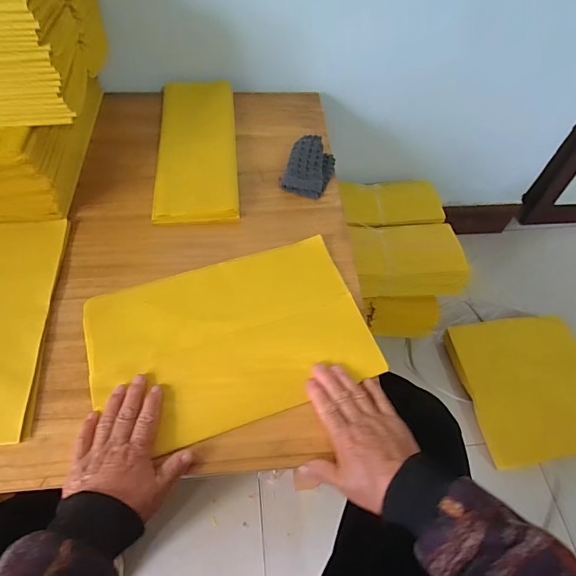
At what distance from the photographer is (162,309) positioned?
49.7cm

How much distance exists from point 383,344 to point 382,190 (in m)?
0.36

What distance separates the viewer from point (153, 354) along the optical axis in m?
0.46

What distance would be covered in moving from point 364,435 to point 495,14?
38.27 inches

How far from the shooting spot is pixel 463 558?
30.4cm

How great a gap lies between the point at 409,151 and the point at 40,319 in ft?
3.33

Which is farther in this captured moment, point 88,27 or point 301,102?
point 301,102

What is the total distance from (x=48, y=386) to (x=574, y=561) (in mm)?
509

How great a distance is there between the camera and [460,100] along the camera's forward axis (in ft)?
3.36

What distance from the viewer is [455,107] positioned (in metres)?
1.04

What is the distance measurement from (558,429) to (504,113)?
0.74 m

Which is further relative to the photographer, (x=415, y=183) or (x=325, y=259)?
(x=415, y=183)

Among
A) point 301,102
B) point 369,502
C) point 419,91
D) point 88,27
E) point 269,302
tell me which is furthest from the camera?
point 419,91

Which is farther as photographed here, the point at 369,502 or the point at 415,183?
the point at 415,183

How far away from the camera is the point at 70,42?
51.5 cm

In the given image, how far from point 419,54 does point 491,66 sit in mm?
175

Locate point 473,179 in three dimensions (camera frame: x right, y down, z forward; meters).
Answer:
(0.501, -0.293, 1.097)

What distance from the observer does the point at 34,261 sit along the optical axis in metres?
0.52

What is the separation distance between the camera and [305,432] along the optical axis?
431 mm

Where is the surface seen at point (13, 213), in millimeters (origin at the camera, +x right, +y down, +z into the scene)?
(-376, -102, 556)

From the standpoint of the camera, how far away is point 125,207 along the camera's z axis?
594mm

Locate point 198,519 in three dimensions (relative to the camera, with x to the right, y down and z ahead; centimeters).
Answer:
(-17.2, 44.2, 77.5)

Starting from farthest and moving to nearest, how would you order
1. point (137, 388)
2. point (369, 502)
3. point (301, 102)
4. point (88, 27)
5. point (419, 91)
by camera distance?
point (419, 91)
point (301, 102)
point (88, 27)
point (137, 388)
point (369, 502)
